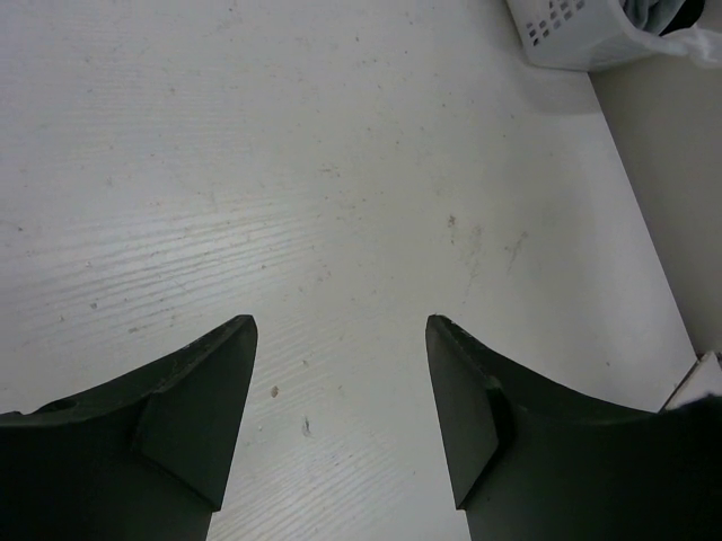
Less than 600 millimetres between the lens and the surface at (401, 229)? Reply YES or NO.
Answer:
YES
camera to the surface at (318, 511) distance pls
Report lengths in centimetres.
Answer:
It's 23.9 centimetres away.
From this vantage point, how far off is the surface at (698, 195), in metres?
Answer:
0.570 metres.
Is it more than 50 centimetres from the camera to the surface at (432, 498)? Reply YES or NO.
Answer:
NO
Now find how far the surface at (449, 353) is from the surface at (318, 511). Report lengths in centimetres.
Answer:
approx 17.2 centimetres
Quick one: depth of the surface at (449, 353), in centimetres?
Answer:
The depth is 11.3 centimetres.
